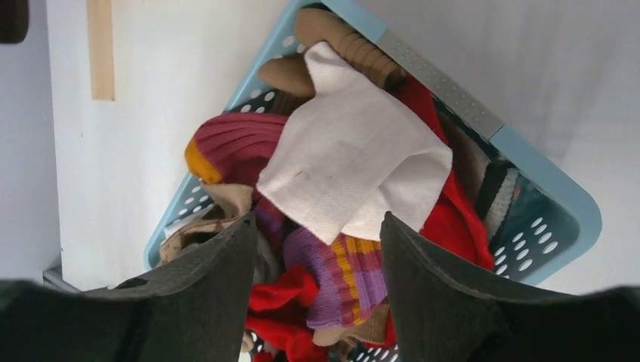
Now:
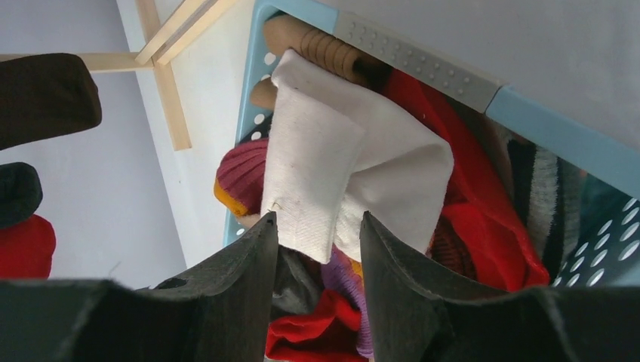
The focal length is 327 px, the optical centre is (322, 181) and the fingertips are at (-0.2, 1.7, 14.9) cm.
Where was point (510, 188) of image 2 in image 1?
[475, 194]
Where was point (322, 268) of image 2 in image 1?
[286, 245]
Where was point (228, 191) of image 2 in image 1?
[206, 155]
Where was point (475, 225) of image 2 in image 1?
[439, 223]
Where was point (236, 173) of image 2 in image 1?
[219, 139]
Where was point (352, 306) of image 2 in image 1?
[315, 282]
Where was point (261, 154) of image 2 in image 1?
[251, 128]
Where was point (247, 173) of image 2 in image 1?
[231, 142]
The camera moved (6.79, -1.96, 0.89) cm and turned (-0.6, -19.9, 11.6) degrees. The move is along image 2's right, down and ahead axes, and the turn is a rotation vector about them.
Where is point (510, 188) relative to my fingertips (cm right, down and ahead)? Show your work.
In image 1: (475, 194)
Lens distortion: small
Corrected for the turn = (475, 194) rotated by (0.6, 19.9, -11.6) degrees = (647, 140)
Disparity in x = 647 − 510 = 137 px
Pixels from centre = 647 − 322 = 325 px
Depth = (focal length × move right − pixels from centre × move ahead) / disparity = (327 × 6.79 − 325 × 0.89) / 137 = (2220.33 − 289.25) / 137 = 1931.08 / 137 = 14.1 cm
Right of the camera = (x − centre x) × depth / focal length = (510 − 322) × 14.1 / 327 = 8.1 cm
Down from the camera = (y − centre y) × depth / focal length = (188 − 181) × 14.1 / 327 = 0.3 cm
Offset = (right, down, depth) − fingertips = (8.1, 0.3, 14.1) − (-0.2, 1.7, 14.9) = (8.3, -1.4, -0.8) cm
Between the fingers? no
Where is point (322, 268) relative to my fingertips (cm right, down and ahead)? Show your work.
In image 1: (286, 245)
Lens distortion: small
Corrected for the turn = (286, 245) rotated by (0.6, 19.9, -11.6) degrees = (414, 238)
Disparity in x = 414 − 322 = 92 px
Pixels from centre = 414 − 322 = 92 px
Depth = (focal length × move right − pixels from centre × move ahead) / disparity = (327 × 6.79 − 92 × 0.89) / 92 = (2220.33 − 81.88) / 92 = 2138.45 / 92 = 23.2 cm
Right of the camera = (x − centre x) × depth / focal length = (322 − 322) × 23.2 / 327 = 0.0 cm
Down from the camera = (y − centre y) × depth / focal length = (268 − 181) × 23.2 / 327 = 6.2 cm
Offset = (right, down, depth) − fingertips = (0.0, 6.2, 23.2) − (-0.2, 1.7, 14.9) = (0.2, 4.5, 8.3) cm
Between the fingers? no
